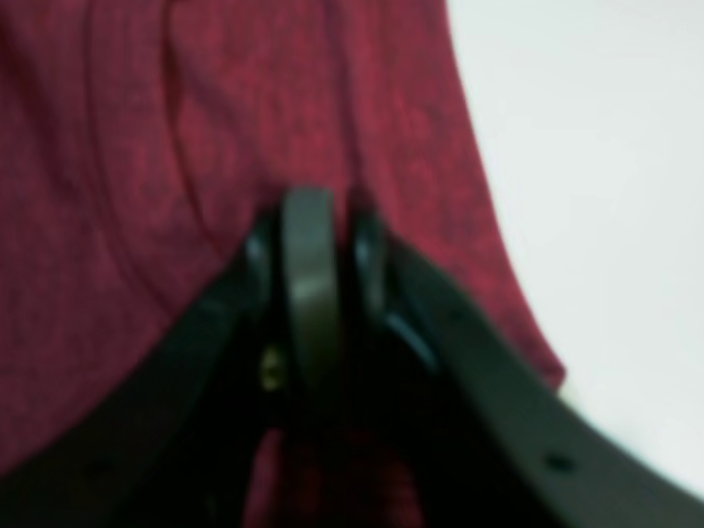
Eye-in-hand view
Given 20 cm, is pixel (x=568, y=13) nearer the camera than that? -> yes
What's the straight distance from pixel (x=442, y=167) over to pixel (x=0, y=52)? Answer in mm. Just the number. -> 102
